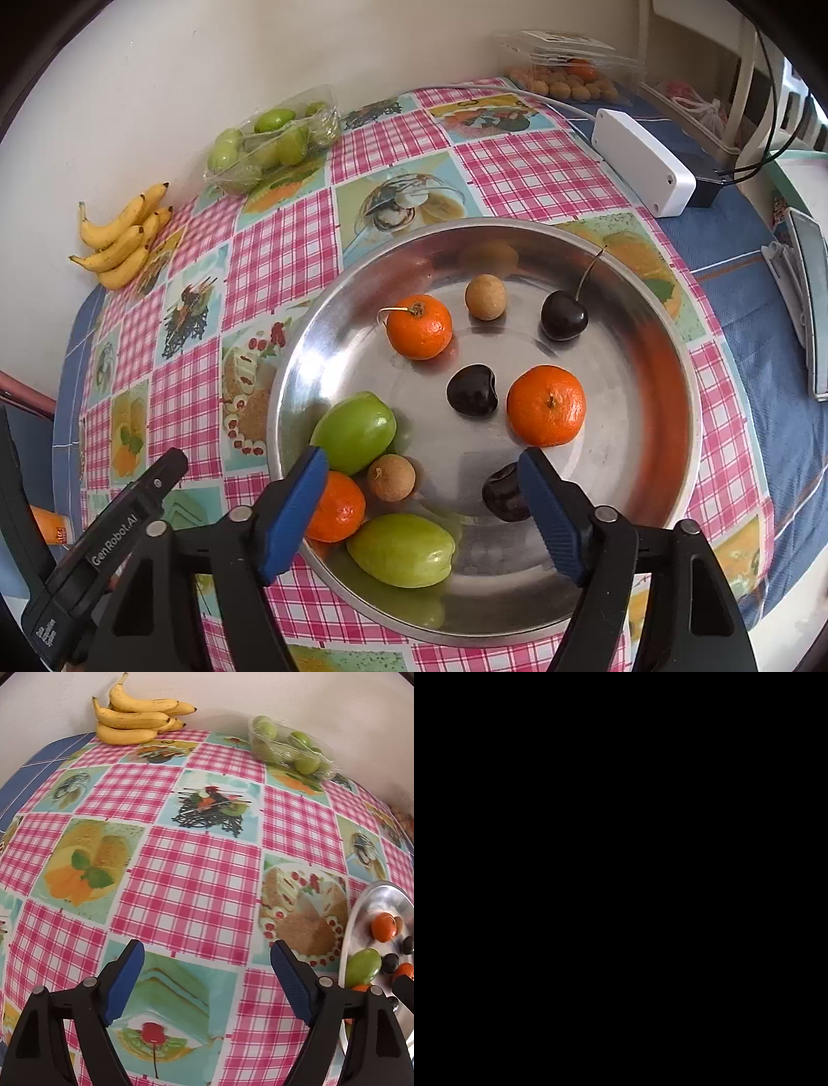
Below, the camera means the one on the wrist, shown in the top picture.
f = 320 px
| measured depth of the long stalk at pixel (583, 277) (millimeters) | 162 |
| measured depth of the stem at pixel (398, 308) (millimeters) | 165 |
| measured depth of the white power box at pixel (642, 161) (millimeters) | 172 |
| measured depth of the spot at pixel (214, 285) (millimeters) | 270 |
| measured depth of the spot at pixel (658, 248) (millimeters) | 179 |
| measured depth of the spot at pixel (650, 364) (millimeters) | 143 |
